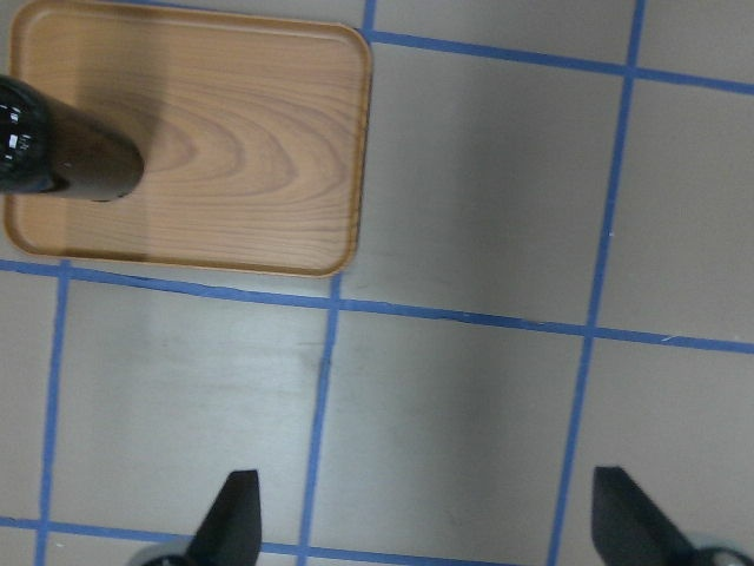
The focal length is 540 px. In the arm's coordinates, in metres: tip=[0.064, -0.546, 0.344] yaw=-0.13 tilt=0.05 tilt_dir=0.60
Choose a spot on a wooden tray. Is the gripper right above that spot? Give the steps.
Wooden tray: pixel (242, 109)
Where the gripper would land: (379, 320)
Offset right in the picture ≈ -0.121 m
Offset up in the picture ≈ 0.191 m
Picture right, in the arm's axes = (cos(yaw), sin(yaw)) = (cos(-0.13), sin(-0.13)) = (0.992, -0.130)
Picture up, in the arm's axes = (-sin(yaw), cos(yaw)) = (0.130, 0.992)
Move = offset right · picture right + offset up · picture up = -0.121 · (0.992, -0.130) + 0.191 · (0.130, 0.992) = (-0.095, 0.205) m
New position = tip + move = (0.064, -0.546) + (-0.095, 0.205) = (-0.031, -0.341) m
Length of the move = √((-0.095)² + 0.205²) = 0.226 m
Lined up (within 0.02 m)? 0.226 ≥ 0.02, so no
